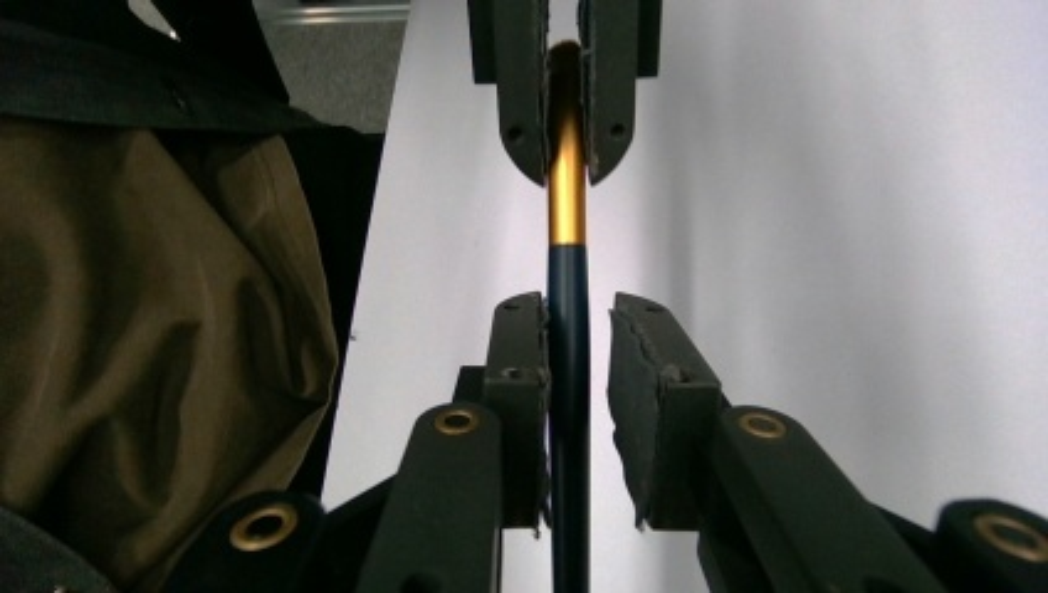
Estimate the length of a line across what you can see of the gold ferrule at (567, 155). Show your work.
Actual size ≈ 3.4 cm
Endpoints: (567, 43), (567, 243)
Size in pixels = 243 - 43 = 200 px
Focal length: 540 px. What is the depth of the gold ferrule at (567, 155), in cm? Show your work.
Distance = focal length · actual size / size in pixels = 540 · 3.4 / 200 = 9.2 cm
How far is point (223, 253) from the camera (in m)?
0.29
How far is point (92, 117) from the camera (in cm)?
28.5
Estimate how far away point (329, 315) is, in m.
0.30
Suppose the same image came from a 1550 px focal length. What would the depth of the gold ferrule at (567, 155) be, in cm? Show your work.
Distance = focal length · actual size / size in pixels = 1550 · 3.4 / 200 = 26.4 cm
